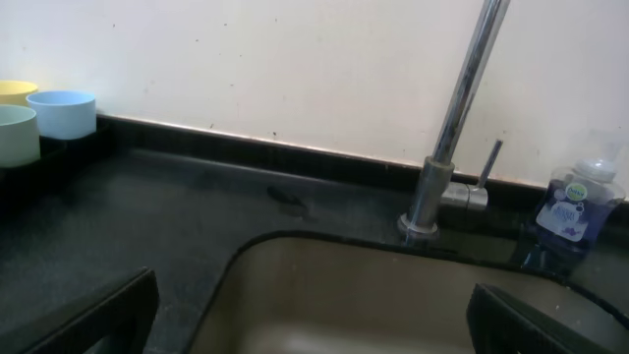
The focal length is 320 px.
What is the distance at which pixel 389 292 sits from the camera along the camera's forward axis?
39.4 centimetres

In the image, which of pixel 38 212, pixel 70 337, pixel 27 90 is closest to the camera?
pixel 70 337

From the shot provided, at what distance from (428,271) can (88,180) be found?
450 mm

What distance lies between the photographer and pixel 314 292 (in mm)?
401

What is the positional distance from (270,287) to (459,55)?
0.389m

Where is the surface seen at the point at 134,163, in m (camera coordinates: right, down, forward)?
(-0.267, -0.025, 0.477)

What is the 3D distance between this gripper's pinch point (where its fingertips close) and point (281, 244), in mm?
285

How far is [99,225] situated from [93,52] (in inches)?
10.95

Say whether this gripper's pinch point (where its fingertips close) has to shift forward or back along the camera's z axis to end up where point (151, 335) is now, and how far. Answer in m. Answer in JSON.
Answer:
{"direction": "forward", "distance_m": 0.144}

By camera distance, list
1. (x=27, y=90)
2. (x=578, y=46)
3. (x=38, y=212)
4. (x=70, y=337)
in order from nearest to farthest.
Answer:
(x=70, y=337) → (x=38, y=212) → (x=578, y=46) → (x=27, y=90)

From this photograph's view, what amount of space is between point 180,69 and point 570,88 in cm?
55.2

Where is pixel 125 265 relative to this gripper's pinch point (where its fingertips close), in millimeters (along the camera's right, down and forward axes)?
(-178, 51, 203)

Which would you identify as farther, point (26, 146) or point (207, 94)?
point (207, 94)

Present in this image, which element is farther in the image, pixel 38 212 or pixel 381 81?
pixel 381 81

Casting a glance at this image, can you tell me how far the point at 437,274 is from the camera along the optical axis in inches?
15.28

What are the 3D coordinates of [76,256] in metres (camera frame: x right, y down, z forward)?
(-0.227, 0.073, 0.306)

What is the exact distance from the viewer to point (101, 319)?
0.069m

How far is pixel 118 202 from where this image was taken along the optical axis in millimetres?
389

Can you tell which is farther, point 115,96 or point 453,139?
point 115,96

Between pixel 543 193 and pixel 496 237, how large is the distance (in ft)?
0.437

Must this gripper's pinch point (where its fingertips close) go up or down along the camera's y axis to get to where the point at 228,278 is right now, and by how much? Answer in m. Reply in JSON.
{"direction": "down", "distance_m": 0.066}

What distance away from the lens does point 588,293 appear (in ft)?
1.175

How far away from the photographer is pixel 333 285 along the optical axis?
0.397 metres

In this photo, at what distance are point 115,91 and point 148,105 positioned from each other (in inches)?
2.09

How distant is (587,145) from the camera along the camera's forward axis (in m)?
0.473

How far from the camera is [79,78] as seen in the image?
1.586 ft

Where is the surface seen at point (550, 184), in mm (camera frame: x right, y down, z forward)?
(332, 6, 446)
